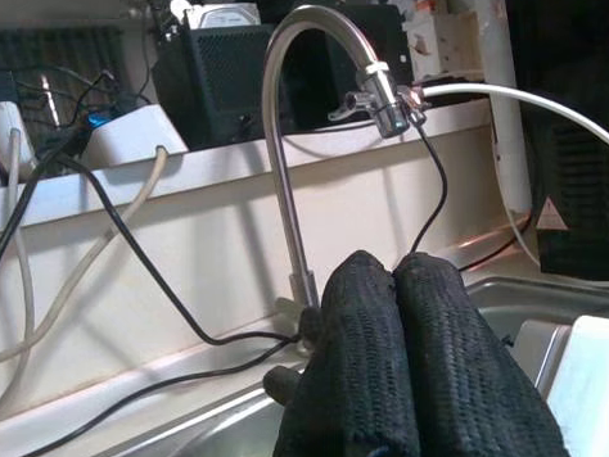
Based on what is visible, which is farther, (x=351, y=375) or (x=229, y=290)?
(x=229, y=290)

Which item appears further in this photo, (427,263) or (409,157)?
(409,157)

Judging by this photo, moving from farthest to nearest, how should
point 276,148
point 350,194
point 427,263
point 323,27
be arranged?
1. point 350,194
2. point 276,148
3. point 323,27
4. point 427,263

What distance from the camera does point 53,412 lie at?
50.5cm

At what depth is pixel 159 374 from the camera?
0.552 meters

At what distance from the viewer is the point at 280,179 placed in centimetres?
54.9

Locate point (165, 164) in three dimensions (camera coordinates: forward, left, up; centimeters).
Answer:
(51.2, 13.1, 6.0)

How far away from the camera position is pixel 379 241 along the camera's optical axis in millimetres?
704

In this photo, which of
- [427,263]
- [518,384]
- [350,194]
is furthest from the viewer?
[350,194]

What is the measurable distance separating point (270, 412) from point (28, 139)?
0.337 m

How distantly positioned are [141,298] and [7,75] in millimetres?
245

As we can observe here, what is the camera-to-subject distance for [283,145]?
0.584 m

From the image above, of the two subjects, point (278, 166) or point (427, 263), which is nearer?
point (427, 263)

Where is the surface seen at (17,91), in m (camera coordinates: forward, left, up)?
(0.510, 0.265, 0.126)

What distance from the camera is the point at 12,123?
18.76 inches

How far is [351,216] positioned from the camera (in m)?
0.678

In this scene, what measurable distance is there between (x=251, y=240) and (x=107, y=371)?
20.2cm

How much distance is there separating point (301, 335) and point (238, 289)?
9.7 cm

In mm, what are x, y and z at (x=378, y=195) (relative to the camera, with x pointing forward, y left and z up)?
(700, -101, 43)

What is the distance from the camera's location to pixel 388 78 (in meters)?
0.389

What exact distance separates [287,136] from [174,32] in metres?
0.237

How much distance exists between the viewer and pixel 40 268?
502 millimetres

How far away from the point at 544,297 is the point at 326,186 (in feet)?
0.977
